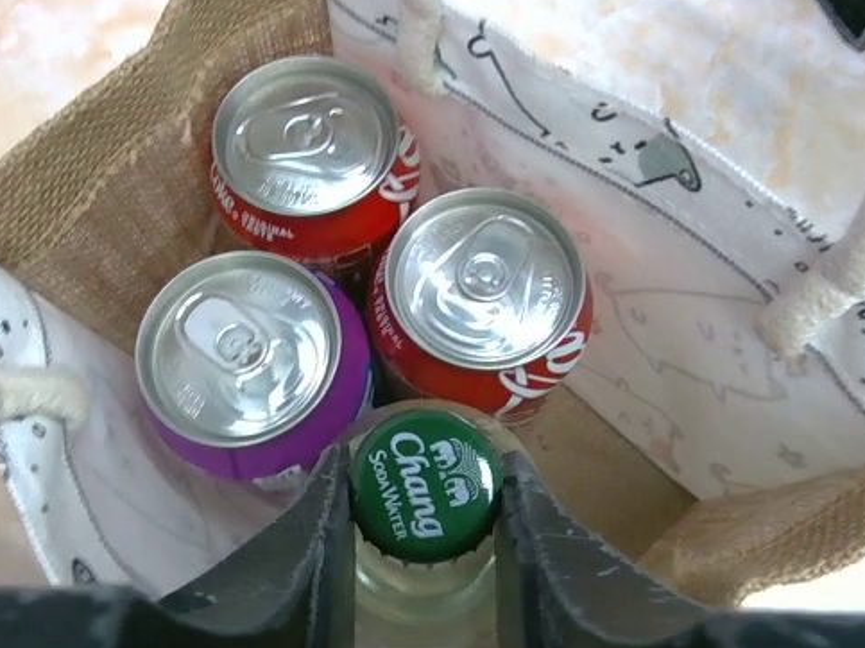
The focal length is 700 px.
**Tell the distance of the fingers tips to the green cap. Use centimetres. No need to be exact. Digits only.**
3

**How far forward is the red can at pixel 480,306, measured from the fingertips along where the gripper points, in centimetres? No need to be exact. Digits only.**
5

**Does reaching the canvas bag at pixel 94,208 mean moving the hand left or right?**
left

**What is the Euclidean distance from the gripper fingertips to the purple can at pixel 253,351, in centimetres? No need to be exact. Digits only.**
6

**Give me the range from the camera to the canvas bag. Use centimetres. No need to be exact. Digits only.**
19

